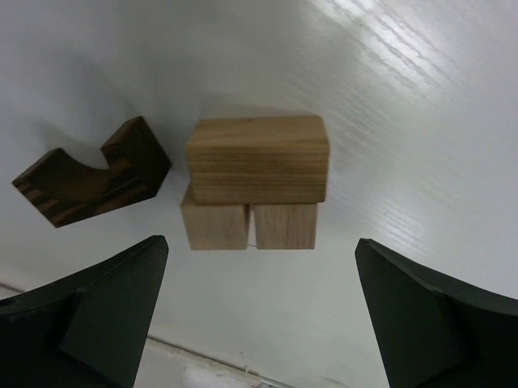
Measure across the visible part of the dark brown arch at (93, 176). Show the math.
True size ≈ 6.5 cm
Edges: (30, 202), (163, 149)
Apparent size = √((163 − 30)² + (202 − 149)²) = 143 px
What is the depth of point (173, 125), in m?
0.154
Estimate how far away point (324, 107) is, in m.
0.147
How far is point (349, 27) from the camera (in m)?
0.127
